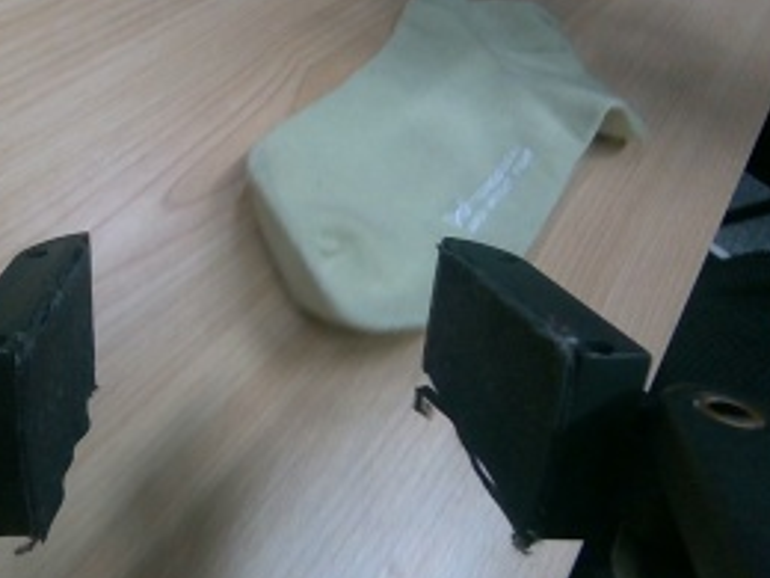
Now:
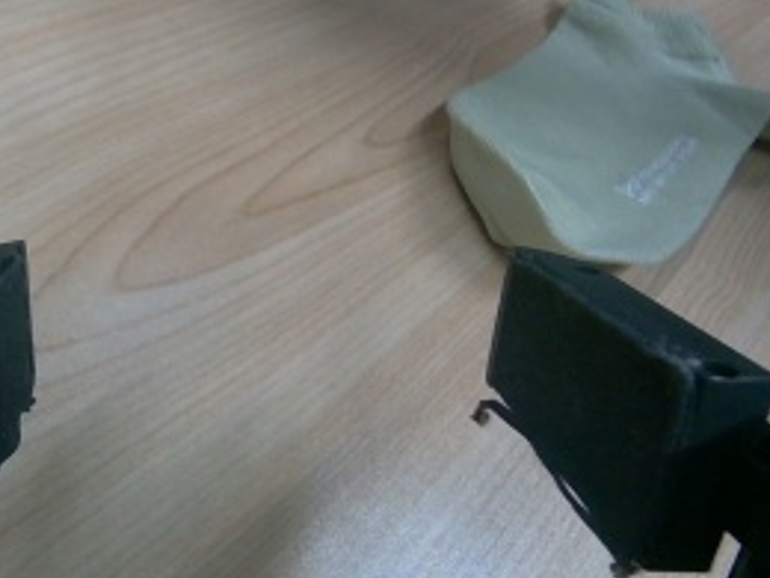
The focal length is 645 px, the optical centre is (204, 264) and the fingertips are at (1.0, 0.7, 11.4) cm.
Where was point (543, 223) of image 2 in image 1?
[325, 299]
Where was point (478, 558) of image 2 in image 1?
out of view
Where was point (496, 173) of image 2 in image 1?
[283, 239]
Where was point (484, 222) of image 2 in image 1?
[287, 286]
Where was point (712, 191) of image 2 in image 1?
[544, 207]
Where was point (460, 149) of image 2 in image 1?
[258, 208]
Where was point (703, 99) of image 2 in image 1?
[540, 103]
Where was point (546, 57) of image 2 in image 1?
[379, 71]
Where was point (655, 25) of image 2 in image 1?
[499, 19]
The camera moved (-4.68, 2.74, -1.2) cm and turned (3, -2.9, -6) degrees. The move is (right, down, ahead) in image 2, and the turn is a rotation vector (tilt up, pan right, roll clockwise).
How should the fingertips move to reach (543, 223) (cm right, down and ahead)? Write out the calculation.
Match in image 1: (325, 299)
Lens distortion: small
With the camera's turn undone = (325, 299) rotated by (-3, 2.9, 6) degrees = (354, 348)
Parallax in x = 354 - 543 = -189 px
Pixels from centre = 354 - 204 = 150 px
Depth = (focal length * move right - pixels from centre * move ahead) / parallax = (645 * (-4.68) - 150 * (-1.2)) / (-189) = (-3018.6 - (-180)) / (-189) = -2838.6 / (-189) = 15.0 cm
Right of the camera = (x - centre x) * depth / focal length = (543 - 204) * 15.0 / 645 = 7.9 cm
Down from the camera = (y - centre y) * depth / focal length = (223 - 264) * 15.0 / 645 = -1.0 cm
Offset = (right, down, depth) - fingertips = (7.9, -1.0, 15.0) - (1.0, 0.7, 11.4) = (6.9, -1.7, 3.6) cm
Would closing now pinch that exact spot? no
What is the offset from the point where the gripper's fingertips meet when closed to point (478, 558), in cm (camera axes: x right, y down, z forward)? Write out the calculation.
Match in image 1: out of view, so can't triangulate
Depth by eye: about 12.2 cm
Right of the camera = (x - centre x) * depth / focal length = (478 - 204) * 12.2 / 645 = 5.2 cm
Down from the camera = (y - centre y) * depth / focal length = (558 - 264) * 12.2 / 645 = 5.6 cm
Offset = (right, down, depth) - fingertips = (5.2, 5.6, 12.2) - (1.0, 0.7, 11.4) = (4.2, 4.9, 0.8) cm
Would closing now pinch that exact spot? no
